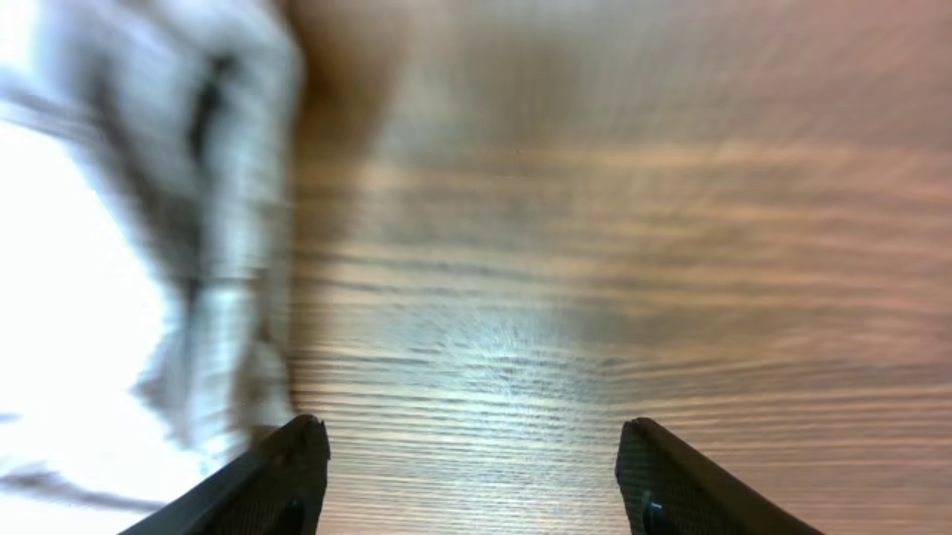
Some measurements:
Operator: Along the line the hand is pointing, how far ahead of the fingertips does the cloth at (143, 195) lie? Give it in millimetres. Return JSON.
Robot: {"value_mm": 74}
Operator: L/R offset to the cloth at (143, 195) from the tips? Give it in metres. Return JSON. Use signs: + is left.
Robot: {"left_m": 0.104}
